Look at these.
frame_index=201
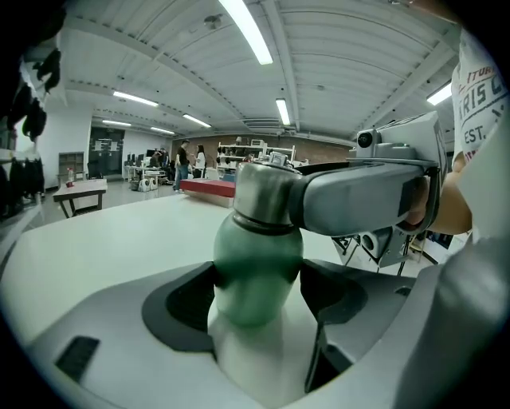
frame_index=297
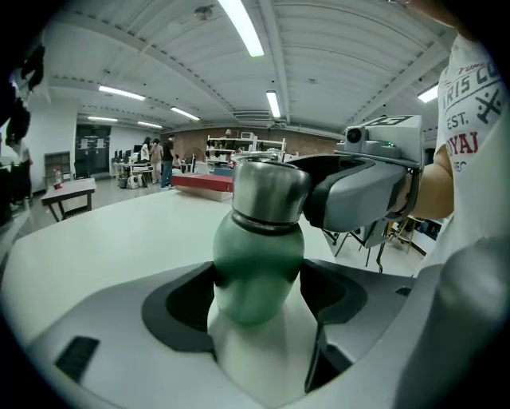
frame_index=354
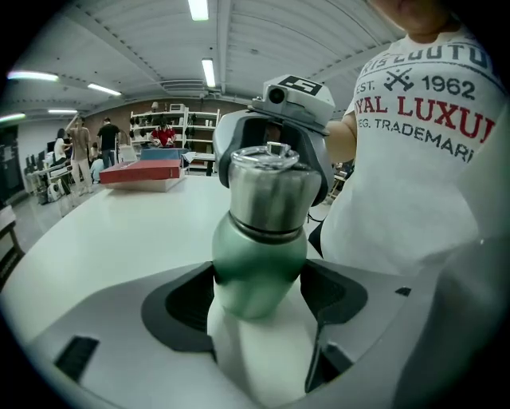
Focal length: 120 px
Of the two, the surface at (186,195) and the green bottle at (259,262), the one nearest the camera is the green bottle at (259,262).
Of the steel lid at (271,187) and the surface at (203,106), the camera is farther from the surface at (203,106).
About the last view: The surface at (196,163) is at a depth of 3.42 m.
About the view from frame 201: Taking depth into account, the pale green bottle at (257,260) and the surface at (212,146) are 5.56 m apart.
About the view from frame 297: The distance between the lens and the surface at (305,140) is 3.78 m.
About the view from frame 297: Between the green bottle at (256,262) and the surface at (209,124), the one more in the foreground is the green bottle at (256,262).
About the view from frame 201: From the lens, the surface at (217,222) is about 0.29 m away.
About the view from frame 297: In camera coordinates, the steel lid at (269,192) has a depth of 0.07 m.
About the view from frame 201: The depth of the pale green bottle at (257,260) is 0.08 m.
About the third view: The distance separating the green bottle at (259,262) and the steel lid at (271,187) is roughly 0.05 m.
